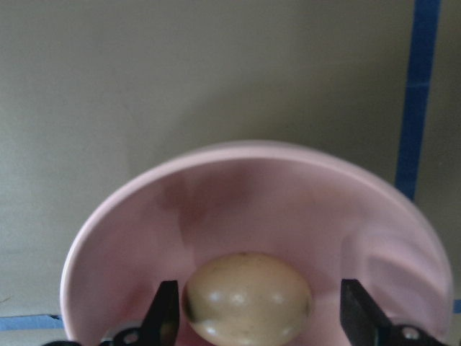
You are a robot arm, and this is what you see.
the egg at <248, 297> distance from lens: 5.5 inches
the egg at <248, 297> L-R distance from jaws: Left 0.2 inches
